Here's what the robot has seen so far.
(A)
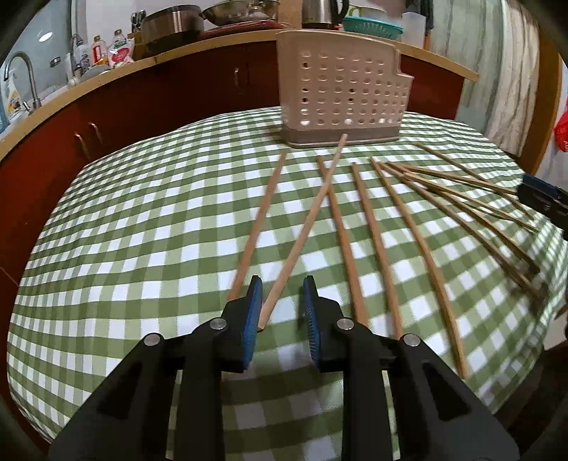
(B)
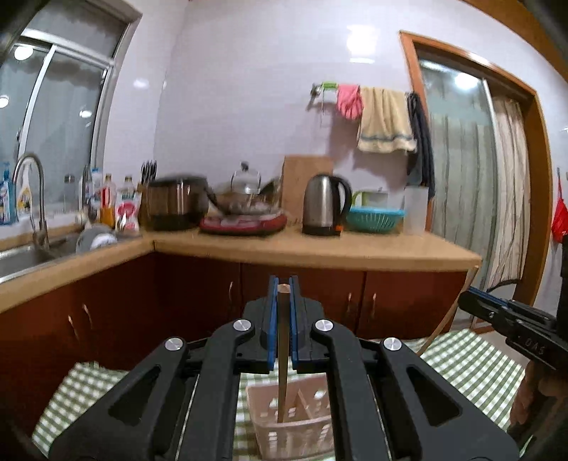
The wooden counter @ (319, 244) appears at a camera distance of 0.68 metres.
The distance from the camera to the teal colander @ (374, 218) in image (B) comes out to 0.81 metres.
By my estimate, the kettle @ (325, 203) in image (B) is 0.77 metres from the camera.
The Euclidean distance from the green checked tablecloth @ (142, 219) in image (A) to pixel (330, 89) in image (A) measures 0.24 metres.
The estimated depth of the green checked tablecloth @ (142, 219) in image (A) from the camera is 0.18 metres.
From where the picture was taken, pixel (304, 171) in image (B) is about 1.08 metres away.
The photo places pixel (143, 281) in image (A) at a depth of 0.13 metres.
